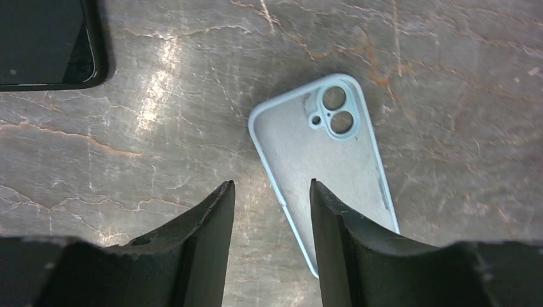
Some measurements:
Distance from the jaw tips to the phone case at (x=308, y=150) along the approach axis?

4.5 centimeters forward.

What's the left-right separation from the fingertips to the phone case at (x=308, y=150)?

Best guess: 2.5 centimeters right.

